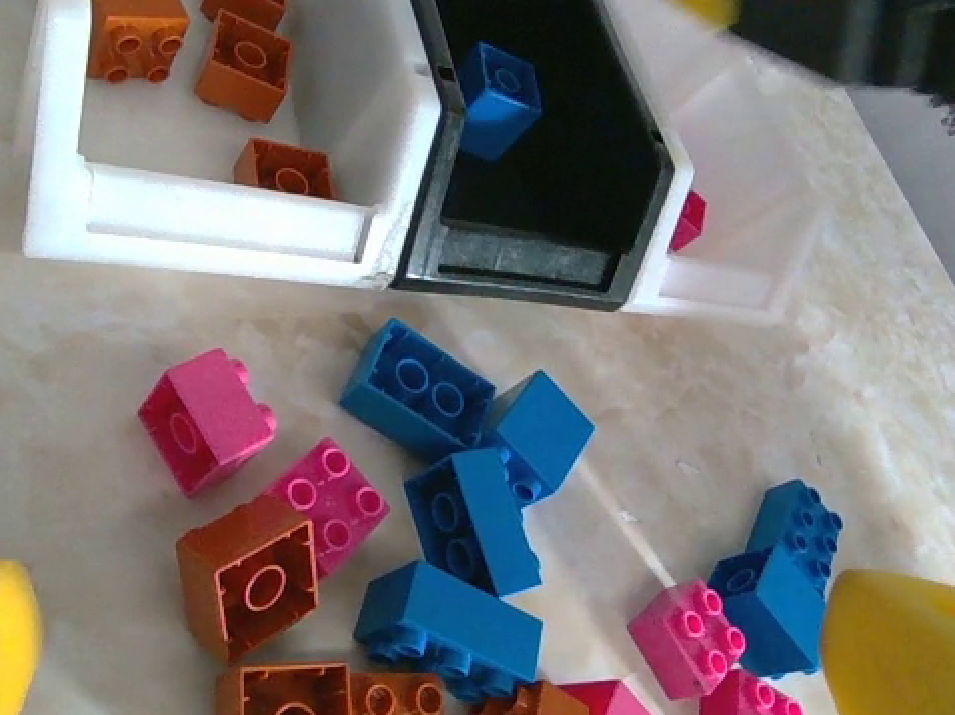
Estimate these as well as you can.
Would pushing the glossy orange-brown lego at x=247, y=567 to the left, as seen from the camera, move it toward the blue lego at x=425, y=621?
no
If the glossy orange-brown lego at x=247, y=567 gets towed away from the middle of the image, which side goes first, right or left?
left
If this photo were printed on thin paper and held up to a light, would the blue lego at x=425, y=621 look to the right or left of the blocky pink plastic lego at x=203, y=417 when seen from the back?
left
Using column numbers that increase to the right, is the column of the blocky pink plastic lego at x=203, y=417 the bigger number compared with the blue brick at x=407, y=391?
no
